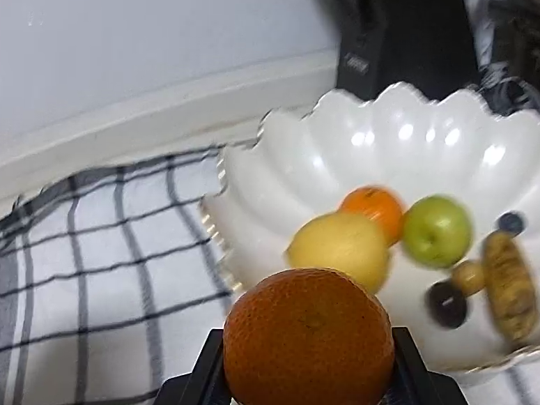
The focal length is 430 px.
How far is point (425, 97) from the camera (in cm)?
44.7
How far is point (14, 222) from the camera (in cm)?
36.1
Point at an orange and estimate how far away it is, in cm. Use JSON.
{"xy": [307, 339], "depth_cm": 9.6}
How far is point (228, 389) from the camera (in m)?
0.103
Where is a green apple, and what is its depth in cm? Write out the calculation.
Location: (435, 226)
Endpoints: (434, 267), (440, 195)
Apparent size = sqrt((440 - 434)^2 + (267 - 195)^2) = 72 px
Real size ≈ 4.7 cm
Depth = focal length * real size / apparent size = 430 * 4.7 / 72 = 28.1 cm
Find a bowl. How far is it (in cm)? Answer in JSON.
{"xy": [412, 145], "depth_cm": 37.3}
